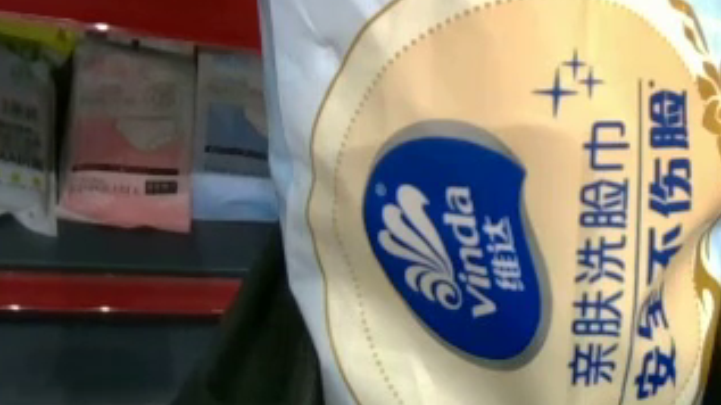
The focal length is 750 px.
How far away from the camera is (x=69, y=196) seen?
70.1cm

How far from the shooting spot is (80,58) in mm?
755

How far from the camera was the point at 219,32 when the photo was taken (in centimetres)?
38.8

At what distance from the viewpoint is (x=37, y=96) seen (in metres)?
0.732

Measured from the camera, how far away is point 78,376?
1016 millimetres

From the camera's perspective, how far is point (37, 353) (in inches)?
40.03

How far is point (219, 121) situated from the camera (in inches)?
29.51

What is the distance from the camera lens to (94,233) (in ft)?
2.355

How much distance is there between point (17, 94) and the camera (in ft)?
2.346
